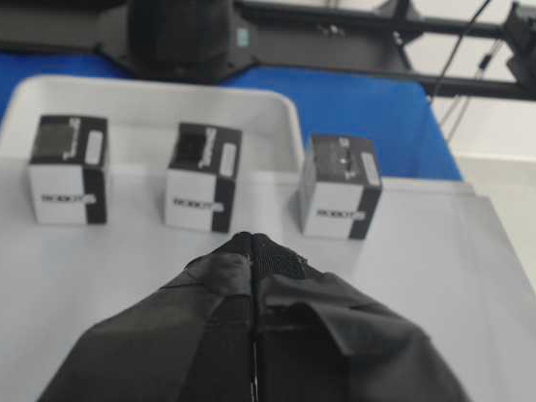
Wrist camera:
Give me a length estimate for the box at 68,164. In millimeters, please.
76
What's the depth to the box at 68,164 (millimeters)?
396
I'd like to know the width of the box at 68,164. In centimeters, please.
4.9
